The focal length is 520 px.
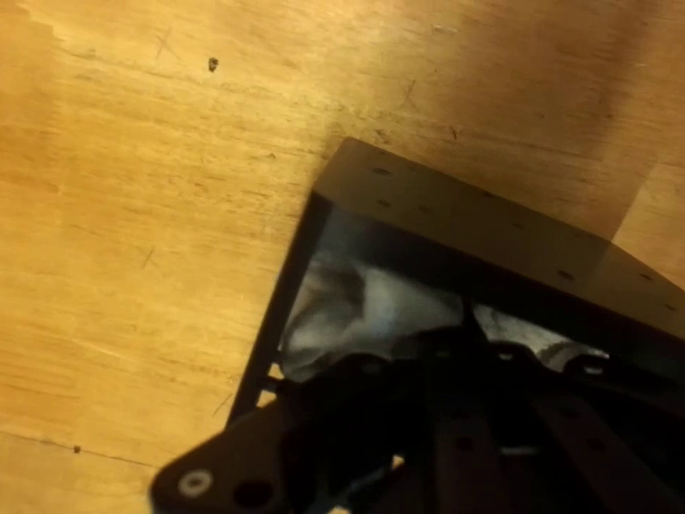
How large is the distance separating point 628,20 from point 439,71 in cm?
8.0

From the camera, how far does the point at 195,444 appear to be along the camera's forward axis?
0.303 metres

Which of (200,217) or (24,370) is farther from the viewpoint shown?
(24,370)

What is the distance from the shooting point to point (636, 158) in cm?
23.6

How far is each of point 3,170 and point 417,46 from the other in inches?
8.22

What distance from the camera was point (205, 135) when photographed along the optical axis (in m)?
0.248

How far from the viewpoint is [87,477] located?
0.317 metres

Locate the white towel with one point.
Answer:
[391, 304]

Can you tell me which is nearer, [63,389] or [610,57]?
[610,57]

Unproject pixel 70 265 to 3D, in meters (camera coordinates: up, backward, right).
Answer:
(-0.004, -0.274, -0.141)

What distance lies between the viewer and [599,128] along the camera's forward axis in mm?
233

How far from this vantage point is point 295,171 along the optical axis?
9.83 inches

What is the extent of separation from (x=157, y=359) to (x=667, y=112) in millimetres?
278

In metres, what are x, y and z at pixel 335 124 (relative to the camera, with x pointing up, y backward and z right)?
(0.061, -0.242, -0.003)

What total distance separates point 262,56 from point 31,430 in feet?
0.828

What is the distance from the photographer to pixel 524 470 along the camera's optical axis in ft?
0.297

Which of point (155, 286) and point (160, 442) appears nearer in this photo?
point (155, 286)

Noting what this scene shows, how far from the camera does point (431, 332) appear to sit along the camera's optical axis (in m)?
0.145
